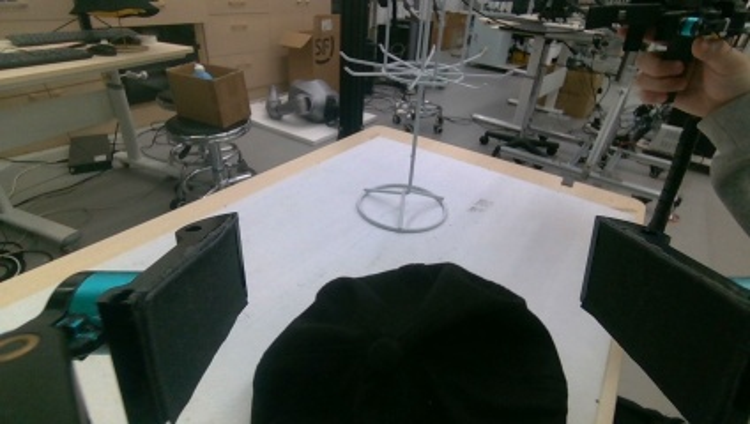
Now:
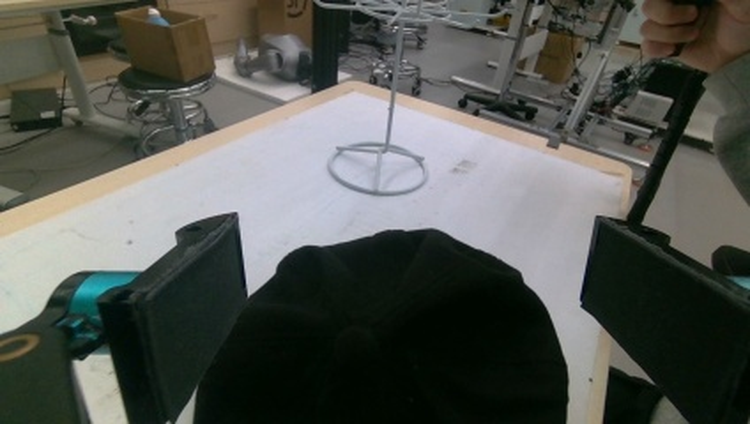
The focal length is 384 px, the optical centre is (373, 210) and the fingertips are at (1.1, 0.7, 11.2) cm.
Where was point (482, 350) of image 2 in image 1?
[490, 366]
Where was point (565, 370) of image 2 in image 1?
[565, 385]
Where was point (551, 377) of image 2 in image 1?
[552, 390]
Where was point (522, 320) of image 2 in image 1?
[526, 341]
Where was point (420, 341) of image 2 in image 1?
[437, 356]
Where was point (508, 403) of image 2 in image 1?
[513, 411]
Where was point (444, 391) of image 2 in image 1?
[458, 398]
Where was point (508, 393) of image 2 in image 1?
[513, 402]
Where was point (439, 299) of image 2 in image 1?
[452, 321]
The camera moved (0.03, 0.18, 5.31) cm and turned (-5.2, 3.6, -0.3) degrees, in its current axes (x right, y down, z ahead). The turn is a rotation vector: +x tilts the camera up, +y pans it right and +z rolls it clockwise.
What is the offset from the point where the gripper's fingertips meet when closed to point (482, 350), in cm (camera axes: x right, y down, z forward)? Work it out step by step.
Same point in image 1: (490, 366)
Lens distortion: small
Corrected for the turn = (490, 366) rotated by (5.2, -3.6, 0.3) degrees = (460, 325)
Disparity in y = 325 - 350 = -25 px
Pixels from centre = 325 - 210 = 115 px
Depth = (focal length * move down - pixels from centre * move ahead) / disparity = (384 * 0.18 - 115 * 5.31) / (-25) = (69.12 - 610.65) / (-25) = -541.53 / (-25) = 21.7 cm
Right of the camera = (x - centre x) * depth / focal length = (482 - 373) * 21.7 / 384 = 6.2 cm
Down from the camera = (y - centre y) * depth / focal length = (350 - 210) * 21.7 / 384 = 7.9 cm
From the fingertips = (right, down, depth) - fingertips = (6.2, 7.9, 21.7) - (1.1, 0.7, 11.2) = (5.1, 7.2, 10.5) cm
Between the fingers? no
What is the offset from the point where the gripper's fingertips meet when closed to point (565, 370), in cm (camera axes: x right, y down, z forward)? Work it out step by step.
Same point in image 1: (565, 385)
Lens distortion: small
Corrected for the turn = (565, 385) rotated by (5.2, -3.6, 0.3) degrees = (529, 341)
Disparity in x = 529 - 565 = -36 px
Pixels from centre = 529 - 373 = 156 px
Depth = (focal length * move right - pixels from centre * move ahead) / disparity = (384 * 0.03 - 156 * 5.31) / (-36) = (11.52 - 828.36) / (-36) = -816.84 / (-36) = 22.7 cm
Right of the camera ~ 11.5 cm
Down from the camera ~ 9.5 cm
From the fingertips = (right, down, depth) - fingertips = (11.5, 9.5, 22.7) - (1.1, 0.7, 11.2) = (10.4, 8.8, 11.5) cm
Between the fingers? no
